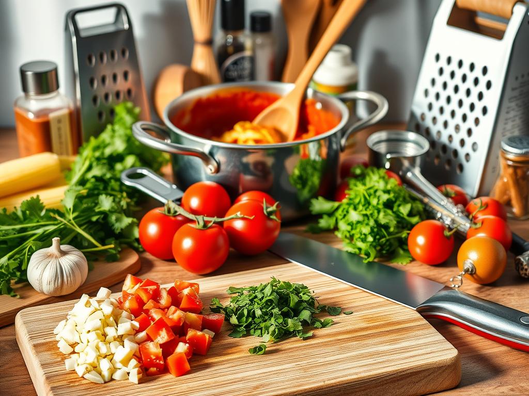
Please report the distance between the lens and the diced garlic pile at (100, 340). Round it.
83 centimeters
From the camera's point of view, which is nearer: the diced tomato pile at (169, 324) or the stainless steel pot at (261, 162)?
the diced tomato pile
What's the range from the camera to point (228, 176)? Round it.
104 centimeters
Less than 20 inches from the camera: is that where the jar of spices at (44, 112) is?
nope
